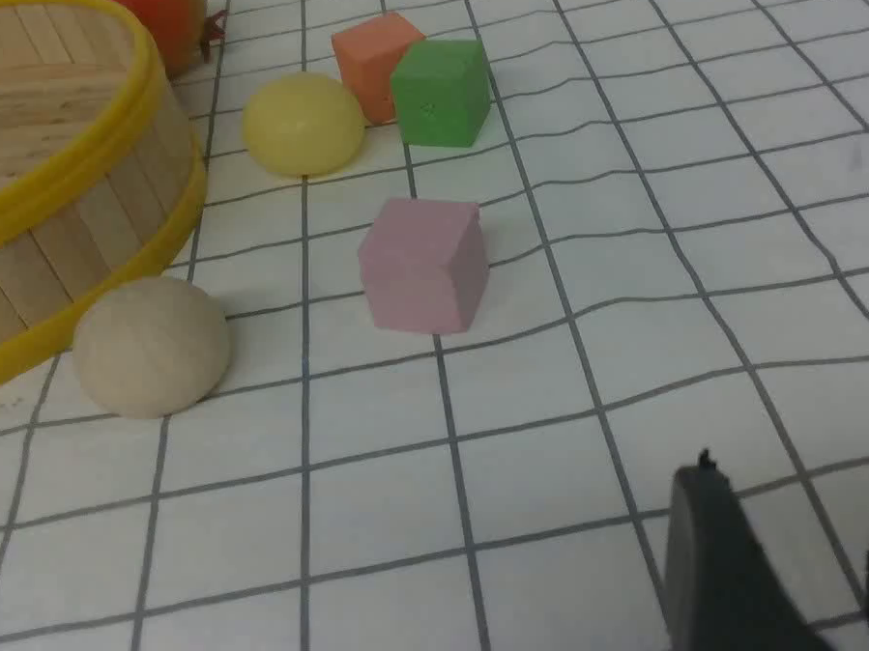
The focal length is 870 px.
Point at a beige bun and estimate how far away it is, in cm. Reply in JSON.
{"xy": [151, 346], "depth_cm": 29.9}
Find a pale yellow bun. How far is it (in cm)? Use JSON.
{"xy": [302, 124], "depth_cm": 39.5}
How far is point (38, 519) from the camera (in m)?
0.287
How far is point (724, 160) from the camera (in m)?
0.369
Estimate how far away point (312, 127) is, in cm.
39.7
